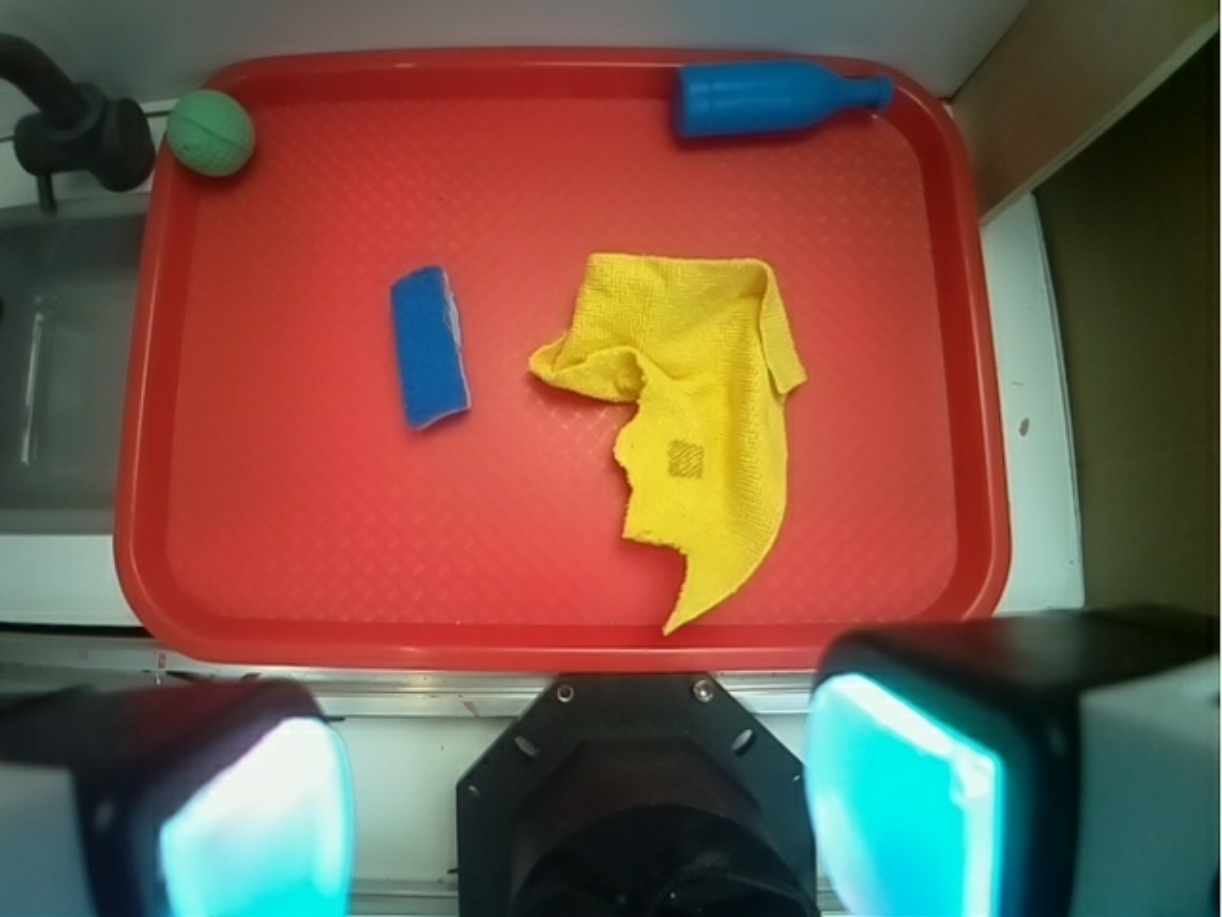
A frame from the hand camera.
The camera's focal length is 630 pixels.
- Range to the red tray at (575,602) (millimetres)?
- Depth: 284 millimetres.
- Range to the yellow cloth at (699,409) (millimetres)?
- Depth: 282 millimetres.
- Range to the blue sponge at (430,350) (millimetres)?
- Depth: 280 millimetres.
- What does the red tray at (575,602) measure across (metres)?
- Around 0.404 metres, I'd say.
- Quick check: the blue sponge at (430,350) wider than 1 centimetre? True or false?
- True.
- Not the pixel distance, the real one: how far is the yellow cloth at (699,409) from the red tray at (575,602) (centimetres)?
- Just about 10.3 centimetres.
